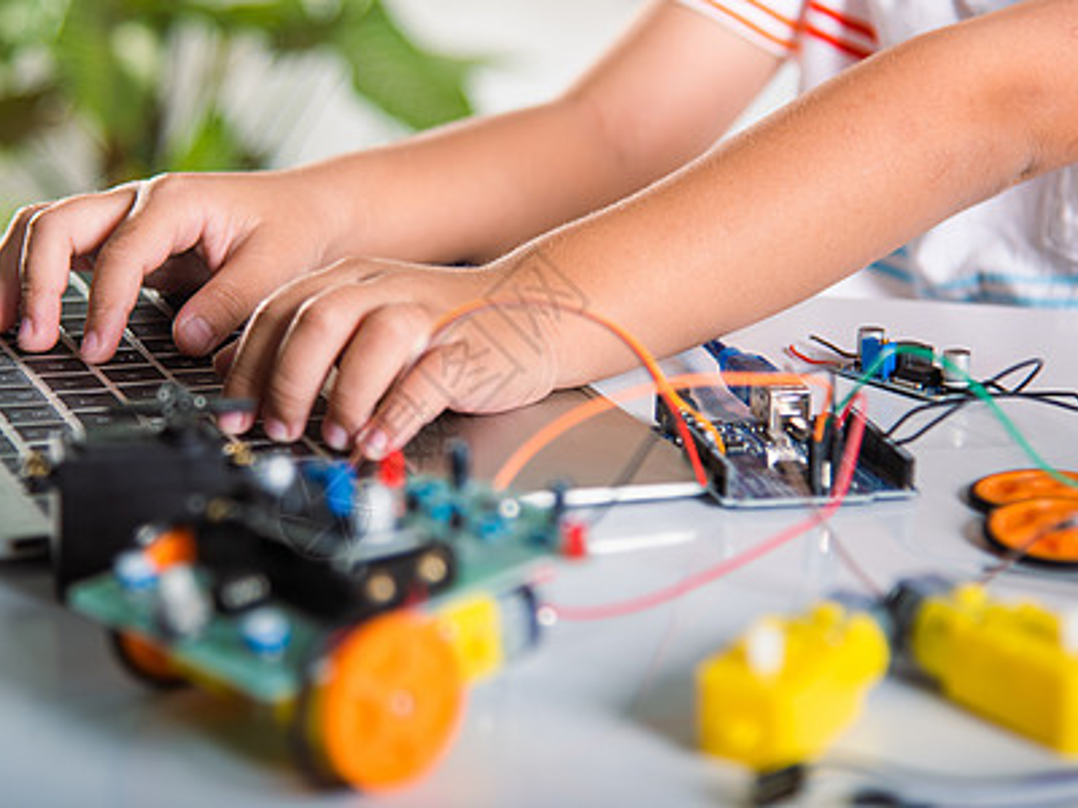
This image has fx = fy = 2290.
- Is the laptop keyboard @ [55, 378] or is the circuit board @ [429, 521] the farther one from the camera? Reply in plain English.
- For the laptop keyboard @ [55, 378] versus the circuit board @ [429, 521], the deeper object is the laptop keyboard.
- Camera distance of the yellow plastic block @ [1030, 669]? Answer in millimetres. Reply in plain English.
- The yellow plastic block @ [1030, 669] appears at a camera distance of 579 mm.
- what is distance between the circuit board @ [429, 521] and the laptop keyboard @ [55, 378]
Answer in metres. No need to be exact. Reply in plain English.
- From the circuit board @ [429, 521] to the laptop keyboard @ [55, 378] it is 0.30 m.
